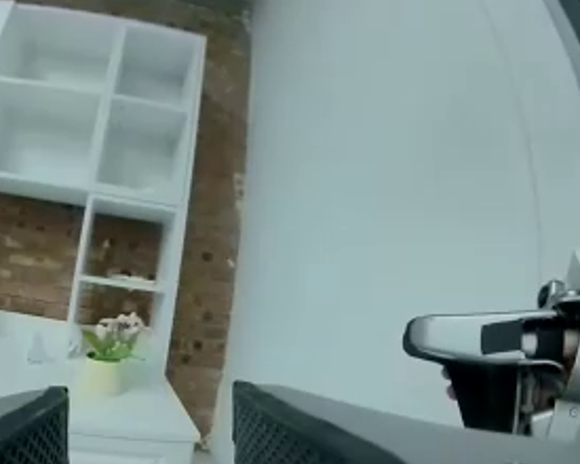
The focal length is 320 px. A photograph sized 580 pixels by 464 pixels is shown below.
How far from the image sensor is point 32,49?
84.5cm

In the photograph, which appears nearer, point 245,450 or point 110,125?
point 245,450

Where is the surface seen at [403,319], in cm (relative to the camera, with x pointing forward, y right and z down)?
(63.9, 22.2, 16.2)

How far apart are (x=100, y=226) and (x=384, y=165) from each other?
0.935m

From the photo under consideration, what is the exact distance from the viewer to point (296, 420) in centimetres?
9.1

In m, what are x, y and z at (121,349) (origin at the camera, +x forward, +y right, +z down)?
(0.597, -0.344, 0.263)

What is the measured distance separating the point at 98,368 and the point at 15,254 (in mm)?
654

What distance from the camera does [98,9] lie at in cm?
110.2

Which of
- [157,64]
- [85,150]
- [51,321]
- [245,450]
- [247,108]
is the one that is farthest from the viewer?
[247,108]

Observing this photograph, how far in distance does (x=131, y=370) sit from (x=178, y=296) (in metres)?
0.401

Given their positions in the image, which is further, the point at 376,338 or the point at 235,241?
the point at 235,241

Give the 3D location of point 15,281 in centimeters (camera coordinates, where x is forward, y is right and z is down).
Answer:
(82.0, -93.0, 18.9)

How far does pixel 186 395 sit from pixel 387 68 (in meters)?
1.237

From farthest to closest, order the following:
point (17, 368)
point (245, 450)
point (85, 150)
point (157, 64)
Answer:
point (157, 64) → point (85, 150) → point (17, 368) → point (245, 450)

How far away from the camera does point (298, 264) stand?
3.156ft

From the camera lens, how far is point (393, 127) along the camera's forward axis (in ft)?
2.415

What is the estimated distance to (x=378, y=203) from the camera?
750mm

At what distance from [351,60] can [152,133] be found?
71.0cm

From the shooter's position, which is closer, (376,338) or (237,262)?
(376,338)

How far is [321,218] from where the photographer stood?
908 millimetres

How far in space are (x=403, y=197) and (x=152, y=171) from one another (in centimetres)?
83.8

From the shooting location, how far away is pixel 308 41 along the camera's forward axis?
3.480 ft

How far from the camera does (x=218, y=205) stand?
128.5 centimetres
